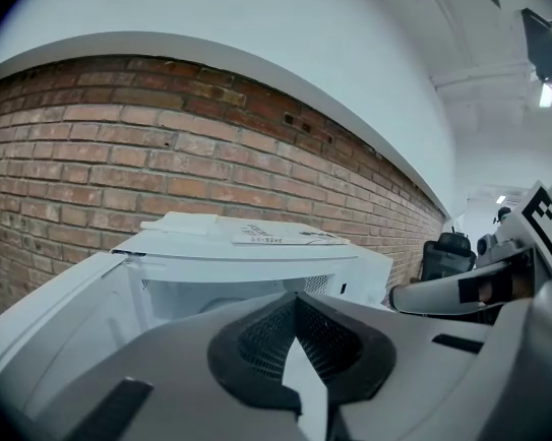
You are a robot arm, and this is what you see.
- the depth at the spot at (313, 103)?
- About 43 cm
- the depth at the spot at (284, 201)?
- About 52 cm
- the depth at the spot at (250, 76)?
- About 35 cm
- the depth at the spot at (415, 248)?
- About 116 cm
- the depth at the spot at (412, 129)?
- About 61 cm
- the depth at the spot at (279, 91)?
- About 44 cm
